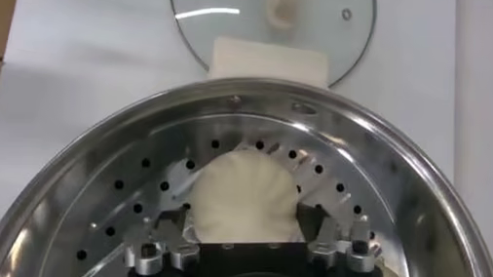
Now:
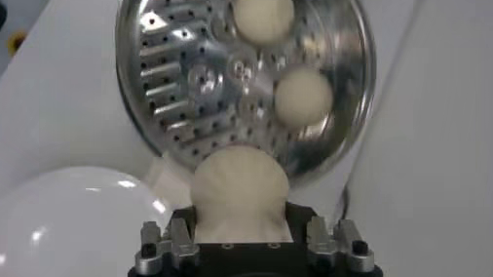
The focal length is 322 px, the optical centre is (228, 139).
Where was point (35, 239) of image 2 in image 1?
out of view
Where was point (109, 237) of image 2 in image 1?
out of view
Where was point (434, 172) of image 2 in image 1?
out of view
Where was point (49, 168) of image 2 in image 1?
out of view
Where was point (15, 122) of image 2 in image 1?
out of view
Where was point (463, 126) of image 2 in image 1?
out of view
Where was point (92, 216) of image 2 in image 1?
out of view
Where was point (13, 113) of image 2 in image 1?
out of view
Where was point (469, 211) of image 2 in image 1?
out of view
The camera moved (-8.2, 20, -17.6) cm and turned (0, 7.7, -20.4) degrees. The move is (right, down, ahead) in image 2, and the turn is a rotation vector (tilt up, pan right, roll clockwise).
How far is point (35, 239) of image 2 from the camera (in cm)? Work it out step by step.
Same point in image 1: out of view, so can't triangulate
Estimated depth: about 45.4 cm
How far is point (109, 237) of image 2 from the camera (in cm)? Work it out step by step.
Same point in image 1: out of view, so can't triangulate
Estimated depth: about 48.4 cm
